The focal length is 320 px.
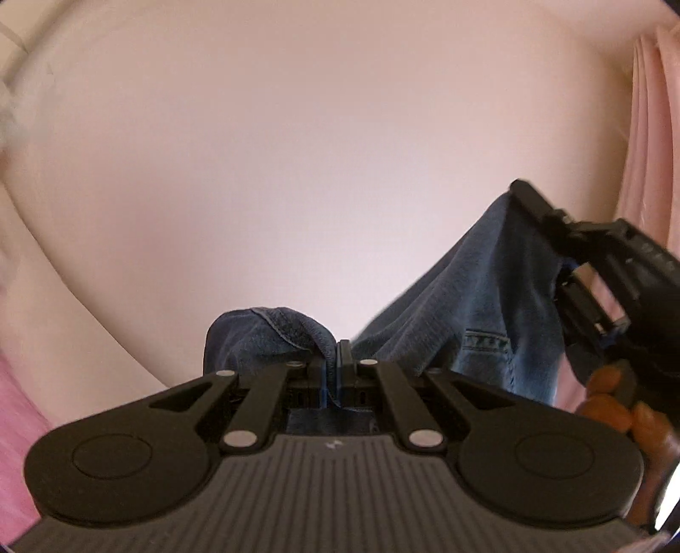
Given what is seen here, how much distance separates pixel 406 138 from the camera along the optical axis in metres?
0.713

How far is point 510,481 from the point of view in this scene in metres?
0.044

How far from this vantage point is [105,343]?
65.7 cm

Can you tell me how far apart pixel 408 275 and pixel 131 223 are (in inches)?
30.12

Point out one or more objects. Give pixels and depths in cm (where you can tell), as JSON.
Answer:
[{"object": "plain pale wall", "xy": [297, 149], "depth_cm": 71.9}, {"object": "pink curtain", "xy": [650, 128]}]

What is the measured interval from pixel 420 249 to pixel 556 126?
0.584 metres

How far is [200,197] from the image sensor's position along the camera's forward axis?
2.413 feet

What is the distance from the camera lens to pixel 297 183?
726 millimetres

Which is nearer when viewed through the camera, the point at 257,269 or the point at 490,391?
the point at 490,391

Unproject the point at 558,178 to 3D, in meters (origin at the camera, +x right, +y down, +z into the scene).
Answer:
(0.636, -0.278, 0.717)

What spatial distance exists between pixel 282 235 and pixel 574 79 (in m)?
1.025

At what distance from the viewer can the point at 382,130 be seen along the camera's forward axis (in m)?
0.712

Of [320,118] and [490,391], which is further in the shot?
[320,118]

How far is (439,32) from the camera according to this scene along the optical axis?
637 millimetres

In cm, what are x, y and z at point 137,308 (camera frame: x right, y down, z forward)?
(-54.9, 9.0, 74.4)

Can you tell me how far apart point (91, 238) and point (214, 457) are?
1.035m

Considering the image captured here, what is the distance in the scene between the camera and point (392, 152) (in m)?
0.718

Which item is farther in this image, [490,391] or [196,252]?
[196,252]
